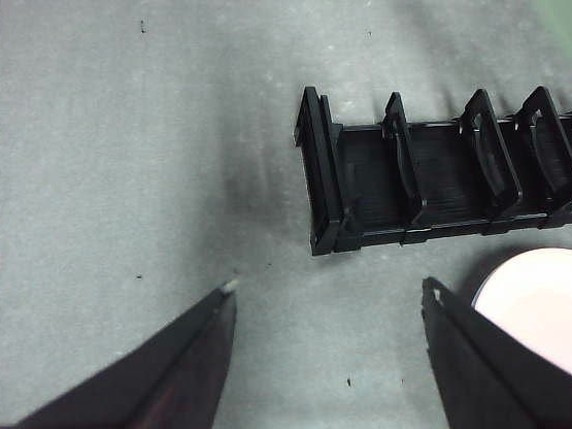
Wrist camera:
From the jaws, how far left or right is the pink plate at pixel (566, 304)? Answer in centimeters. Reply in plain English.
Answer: Looks like 21.0 cm to the right.
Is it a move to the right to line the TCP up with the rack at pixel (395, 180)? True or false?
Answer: true
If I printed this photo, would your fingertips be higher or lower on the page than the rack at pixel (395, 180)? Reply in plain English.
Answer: In the photo, the fingertips appear lower than the rack at pixel (395, 180).
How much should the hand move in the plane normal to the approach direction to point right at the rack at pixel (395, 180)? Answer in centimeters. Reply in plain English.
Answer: Move the gripper 5.9 cm to the right and 7.9 cm down.
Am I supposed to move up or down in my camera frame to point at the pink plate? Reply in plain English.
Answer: Go down to aim at the pink plate.
